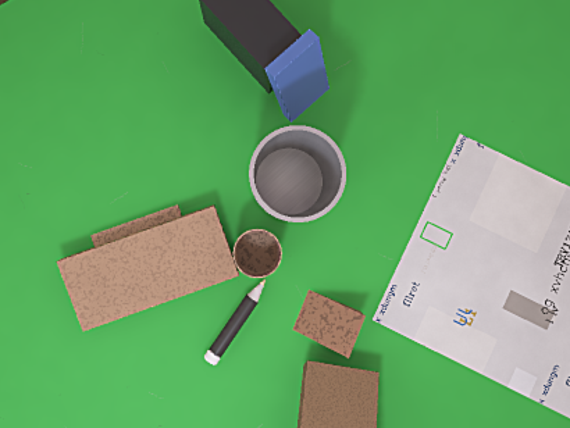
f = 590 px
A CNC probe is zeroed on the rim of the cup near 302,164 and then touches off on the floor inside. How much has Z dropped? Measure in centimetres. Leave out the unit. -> 11.0
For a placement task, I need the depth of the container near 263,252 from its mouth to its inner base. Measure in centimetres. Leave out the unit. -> 4.0
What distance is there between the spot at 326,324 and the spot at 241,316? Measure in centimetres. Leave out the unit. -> 8.3
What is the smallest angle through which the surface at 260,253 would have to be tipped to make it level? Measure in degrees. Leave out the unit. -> 0
